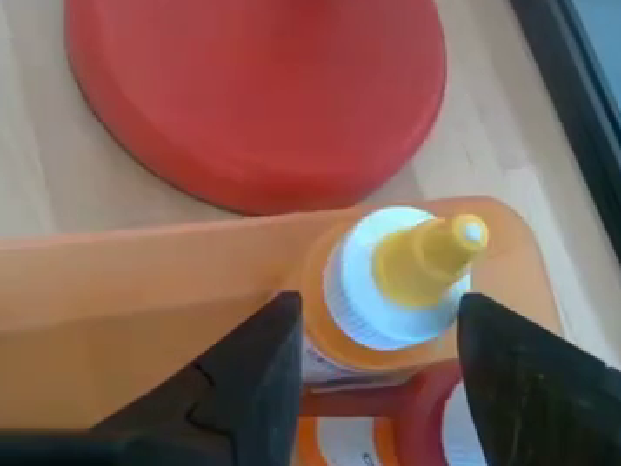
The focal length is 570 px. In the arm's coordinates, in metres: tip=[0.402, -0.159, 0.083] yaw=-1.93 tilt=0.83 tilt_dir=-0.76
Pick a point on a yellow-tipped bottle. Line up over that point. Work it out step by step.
Yellow-tipped bottle: pixel (383, 294)
Where the gripper would land: (383, 335)
Offset right in the picture ≈ -0.002 m
Offset up in the picture ≈ 0.007 m
Picture right, in the arm's axes = (cos(yaw), sin(yaw)) = (cos(-1.93), sin(-1.93)) = (-0.352, -0.936)
Picture up, in the arm's axes = (-sin(yaw), cos(yaw)) = (0.936, -0.352)
Move = offset right * picture right + offset up * picture up = -0.002 * (-0.352, -0.936) + 0.007 * (0.936, -0.352) = (0.007, -0.001) m
Target = tip + move = (0.402, -0.159) + (0.007, -0.001) = (0.409, -0.160) m
Length of the move = sqrt(0.007^2 + (-0.001)^2) = 0.007 m
Lined up to begin with (within 0.02 m)? 0.007 < 0.02, so yes
